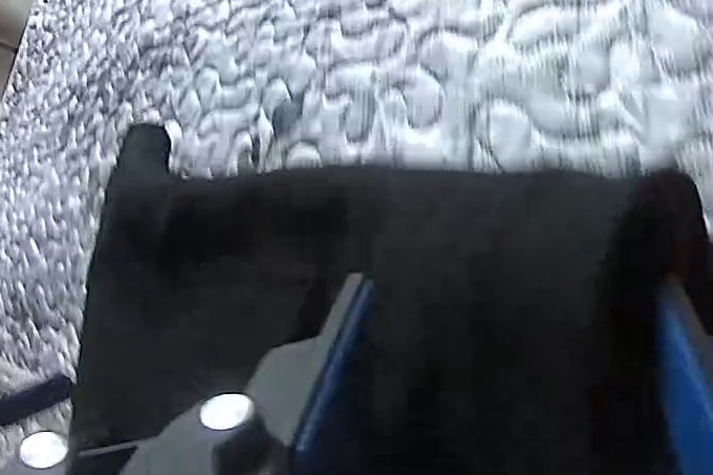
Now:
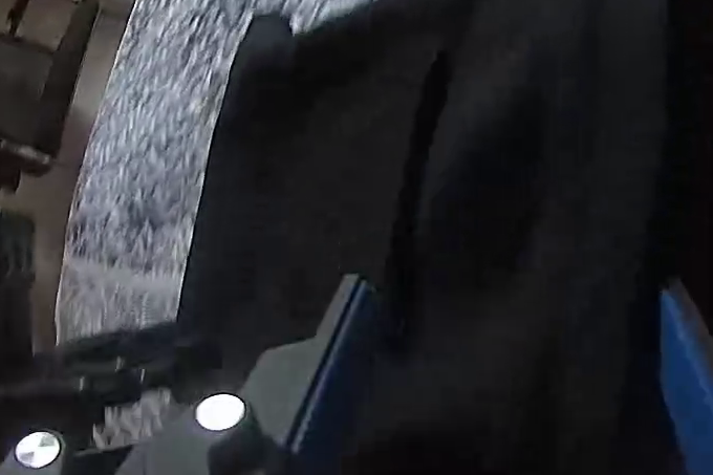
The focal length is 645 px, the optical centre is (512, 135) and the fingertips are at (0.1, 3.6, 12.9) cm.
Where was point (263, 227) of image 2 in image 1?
[150, 361]
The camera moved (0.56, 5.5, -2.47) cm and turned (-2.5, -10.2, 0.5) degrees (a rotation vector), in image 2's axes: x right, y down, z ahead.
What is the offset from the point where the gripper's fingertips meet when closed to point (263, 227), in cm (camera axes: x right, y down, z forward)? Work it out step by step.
Match in image 1: (150, 361)
Lens distortion: too large to triangulate
Depth by eye ~ 27.4 cm
Right of the camera ~ -11.2 cm
Down from the camera ~ 4.1 cm
From the fingertips = (right, down, depth) - fingertips = (-11.2, 4.1, 27.4) - (0.1, 3.6, 12.9) = (-11.3, 0.5, 14.5) cm
Between the fingers? no
